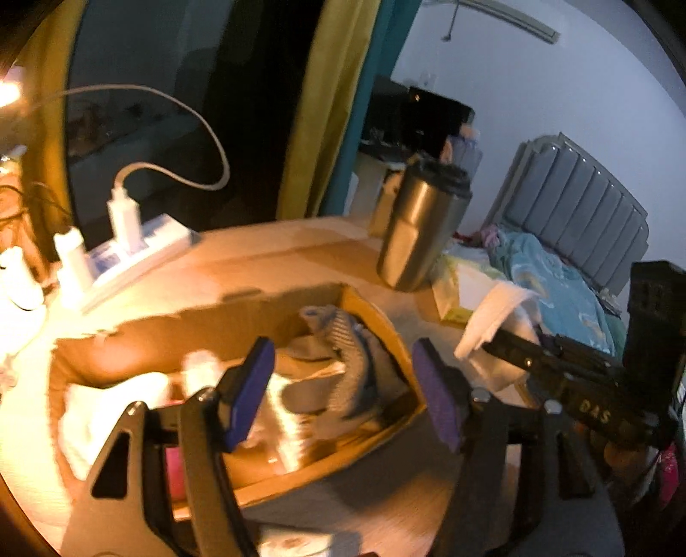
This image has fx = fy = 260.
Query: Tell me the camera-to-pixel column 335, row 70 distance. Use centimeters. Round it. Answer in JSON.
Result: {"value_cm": 59}
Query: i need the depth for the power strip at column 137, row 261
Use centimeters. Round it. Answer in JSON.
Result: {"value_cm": 24}
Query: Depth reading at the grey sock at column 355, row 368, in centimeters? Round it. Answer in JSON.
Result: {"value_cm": 18}
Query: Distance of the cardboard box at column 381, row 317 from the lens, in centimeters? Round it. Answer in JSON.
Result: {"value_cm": 21}
